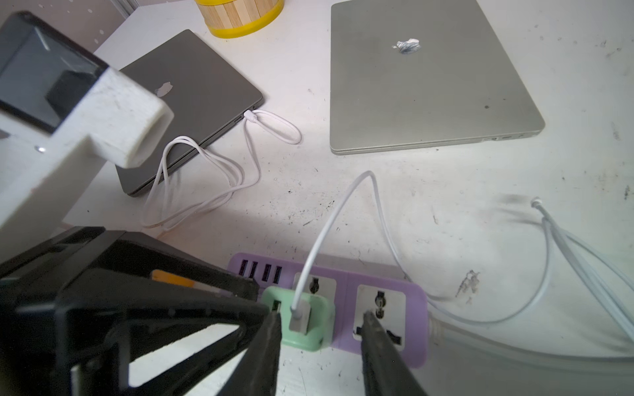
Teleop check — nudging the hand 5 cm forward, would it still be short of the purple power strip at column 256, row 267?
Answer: Yes
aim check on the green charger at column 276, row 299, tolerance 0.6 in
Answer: No
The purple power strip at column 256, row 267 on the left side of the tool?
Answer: Yes
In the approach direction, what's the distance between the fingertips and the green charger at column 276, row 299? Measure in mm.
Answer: 27 mm
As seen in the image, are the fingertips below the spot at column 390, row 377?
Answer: No
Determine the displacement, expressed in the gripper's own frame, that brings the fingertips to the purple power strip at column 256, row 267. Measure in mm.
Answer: Left by 52 mm, then down by 45 mm, then forward by 79 mm
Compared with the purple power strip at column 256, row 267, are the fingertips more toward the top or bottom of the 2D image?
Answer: Bottom
